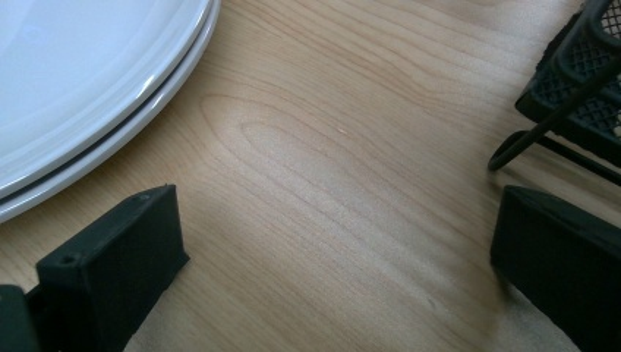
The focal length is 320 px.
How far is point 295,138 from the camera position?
115mm

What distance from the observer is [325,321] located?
87 millimetres

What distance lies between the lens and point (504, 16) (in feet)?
0.47

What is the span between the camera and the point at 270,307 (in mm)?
89

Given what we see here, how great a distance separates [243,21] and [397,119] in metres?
0.08

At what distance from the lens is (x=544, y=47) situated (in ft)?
0.44

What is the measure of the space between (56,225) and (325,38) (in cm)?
12.1

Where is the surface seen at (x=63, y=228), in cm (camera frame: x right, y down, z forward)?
(-7.8, 1.7, 10.0)

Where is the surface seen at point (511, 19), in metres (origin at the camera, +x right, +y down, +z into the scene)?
(0.092, -0.071, 0.143)

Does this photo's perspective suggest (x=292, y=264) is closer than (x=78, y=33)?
Yes

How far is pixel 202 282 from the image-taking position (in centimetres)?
9.2

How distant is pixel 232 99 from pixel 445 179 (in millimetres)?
83

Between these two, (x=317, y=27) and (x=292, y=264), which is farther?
(x=317, y=27)

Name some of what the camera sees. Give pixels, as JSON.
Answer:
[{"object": "black wire rack", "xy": [579, 88]}]

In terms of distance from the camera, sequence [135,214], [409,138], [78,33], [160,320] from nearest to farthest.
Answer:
[135,214] < [160,320] < [409,138] < [78,33]

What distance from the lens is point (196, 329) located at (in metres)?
0.09

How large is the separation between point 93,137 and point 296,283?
71 millimetres

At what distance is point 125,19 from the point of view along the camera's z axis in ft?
0.45
